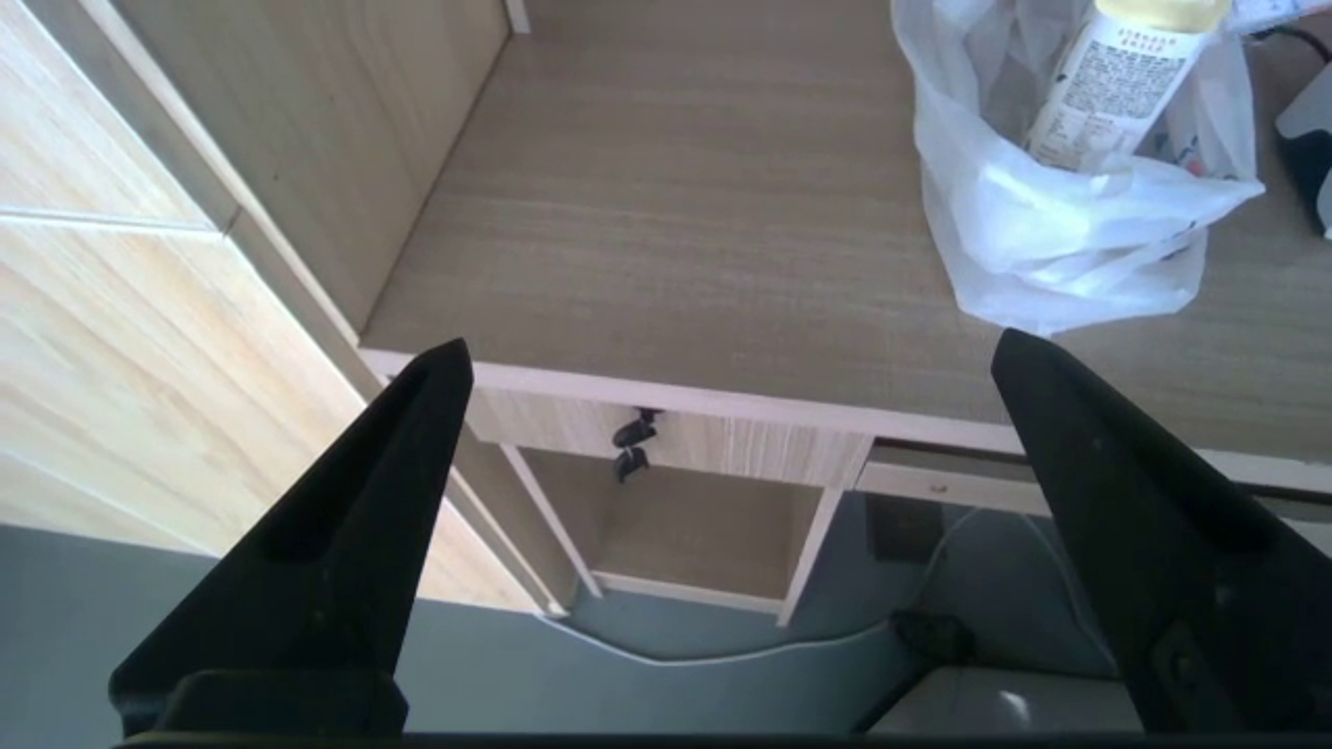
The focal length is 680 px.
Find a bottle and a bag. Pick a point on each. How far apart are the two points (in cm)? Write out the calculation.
Bottle: at (1135, 48), depth ≈ 33.4 cm
Bag: at (1070, 248), depth ≈ 33.3 cm
Difference in the image plane ≈ 10.5 cm
Depth difference = 33.4 − 33.3 = 0.1 cm
Straight-line distance = √(difference in the image plane² + depth difference²) = √(10.5² + 0.1²) = 10.5 cm
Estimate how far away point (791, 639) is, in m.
0.928
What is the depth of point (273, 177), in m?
0.308
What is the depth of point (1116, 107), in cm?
35.9
